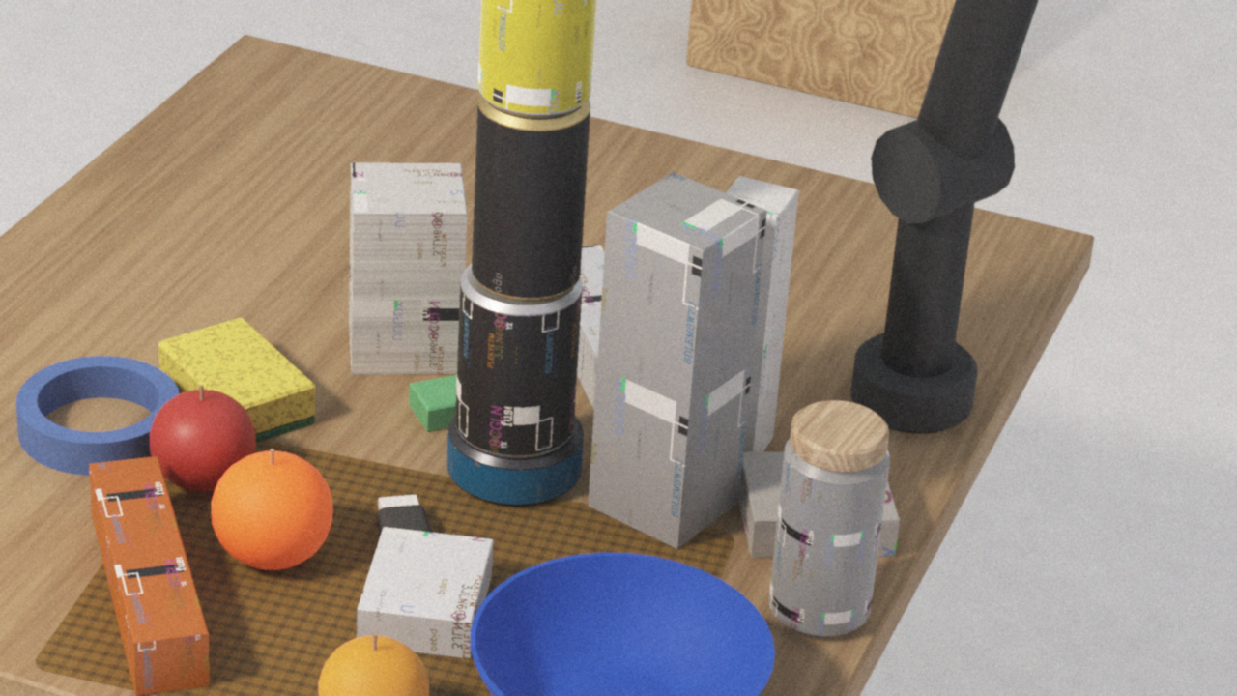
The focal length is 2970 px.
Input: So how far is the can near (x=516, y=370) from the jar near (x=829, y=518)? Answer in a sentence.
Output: The jar near (x=829, y=518) lies at a distance from the can near (x=516, y=370) of about 22 centimeters.
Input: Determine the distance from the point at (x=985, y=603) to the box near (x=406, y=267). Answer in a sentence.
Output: Taking depth into account, the point at (x=985, y=603) and the box near (x=406, y=267) are 106 centimeters apart.
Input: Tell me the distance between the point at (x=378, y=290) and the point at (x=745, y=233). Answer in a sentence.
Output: distance from the point at (x=378, y=290) to the point at (x=745, y=233) is roughly 30 centimeters
